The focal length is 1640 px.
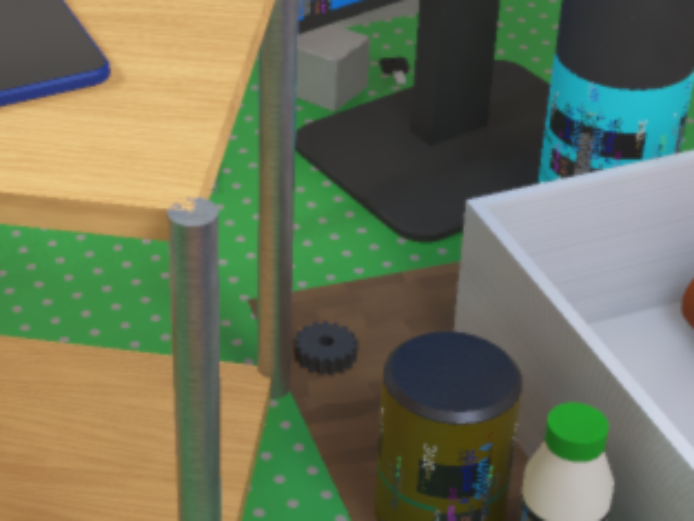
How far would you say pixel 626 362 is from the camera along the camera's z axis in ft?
3.52

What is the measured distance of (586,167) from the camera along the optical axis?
1087 mm

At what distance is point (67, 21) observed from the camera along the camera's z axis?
2.582ft

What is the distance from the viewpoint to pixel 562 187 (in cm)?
102.0

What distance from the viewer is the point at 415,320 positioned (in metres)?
1.10

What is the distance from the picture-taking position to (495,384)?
0.89m

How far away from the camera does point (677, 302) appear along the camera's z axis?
3.686 ft
